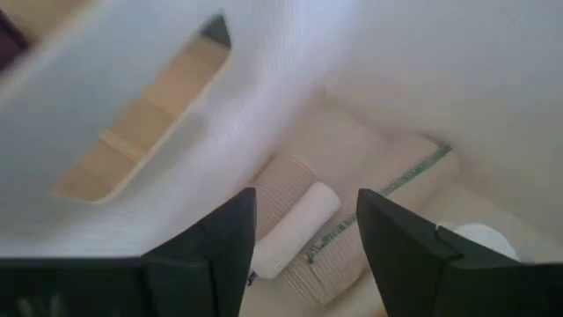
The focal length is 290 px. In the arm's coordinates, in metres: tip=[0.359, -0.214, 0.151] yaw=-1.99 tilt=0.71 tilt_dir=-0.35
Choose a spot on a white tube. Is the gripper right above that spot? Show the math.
White tube: pixel (295, 226)
Spot straight below the gripper: (302, 234)
Gap right in the image: about -0.006 m
Gap up in the image: about 0.005 m
Image right, in the arm's axes = (cos(yaw), sin(yaw)) = (cos(-1.99), sin(-1.99)) = (-0.407, -0.913)
Image up, in the arm's axes = (-sin(yaw), cos(yaw)) = (0.913, -0.407)
Move = gap right * image right + gap up * image up = -0.006 * (-0.407, -0.913) + 0.005 * (0.913, -0.407) = (0.007, 0.003) m
New position = tip + move = (0.359, -0.214) + (0.007, 0.003) = (0.366, -0.211) m
Distance to move = sqrt(0.007^2 + 0.003^2) = 0.008 m
Lined up (within 0.02 m)? 0.008 < 0.02, so yes
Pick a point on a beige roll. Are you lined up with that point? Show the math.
Beige roll: pixel (290, 176)
Spot straight below the gripper: (302, 234)
Gap right in the image: about -0.009 m
Gap up in the image: about 0.047 m
Image right, in the arm's axes = (cos(yaw), sin(yaw)) = (cos(-1.99), sin(-1.99)) = (-0.407, -0.913)
Image up, in the arm's axes = (-sin(yaw), cos(yaw)) = (0.913, -0.407)
Move = gap right * image right + gap up * image up = -0.009 * (-0.407, -0.913) + 0.047 * (0.913, -0.407) = (0.047, -0.011) m
New position = tip + move = (0.359, -0.214) + (0.047, -0.011) = (0.406, -0.225) m
Distance to move = sqrt(0.047^2 + (-0.011)^2) = 0.048 m
Lined up (within 0.02 m)? 0.048 >= 0.02, so no
